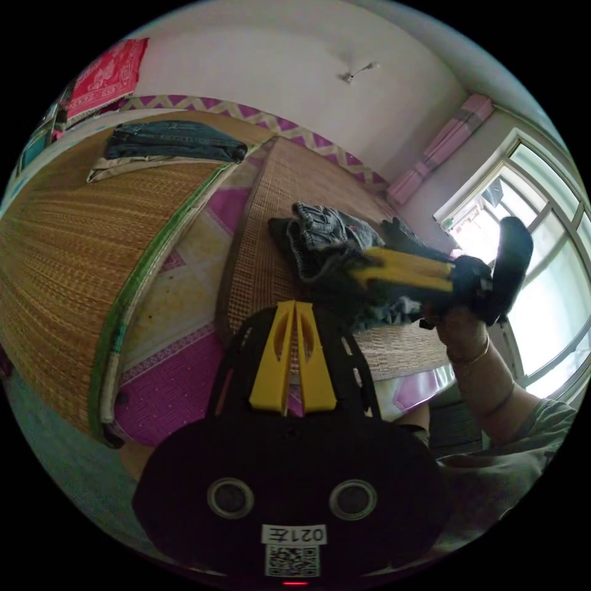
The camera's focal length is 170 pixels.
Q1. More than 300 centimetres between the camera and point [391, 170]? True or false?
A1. False

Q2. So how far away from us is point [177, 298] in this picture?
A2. 19.4 centimetres

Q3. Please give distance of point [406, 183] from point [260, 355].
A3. 228.8 centimetres

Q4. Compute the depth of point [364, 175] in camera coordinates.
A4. 165.5 centimetres

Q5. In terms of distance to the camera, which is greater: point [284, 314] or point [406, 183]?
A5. Point [406, 183]

